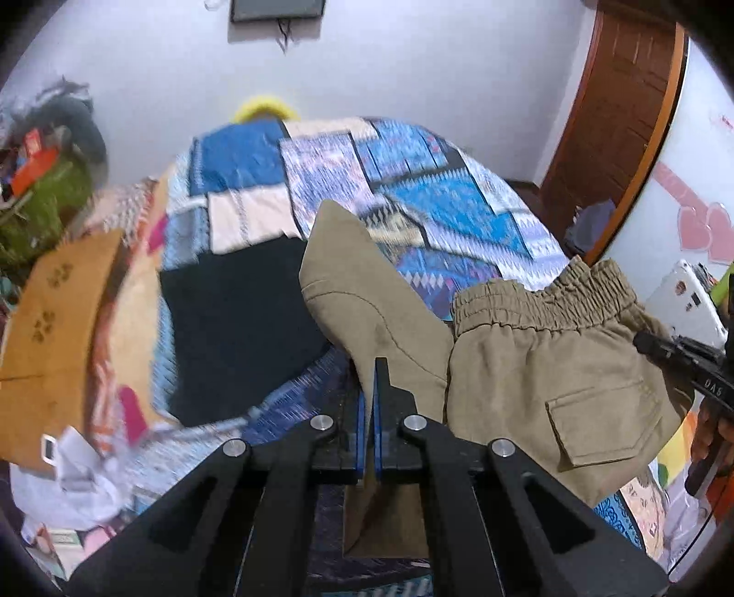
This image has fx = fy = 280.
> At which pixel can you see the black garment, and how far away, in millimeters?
(239, 322), 334 millimeters
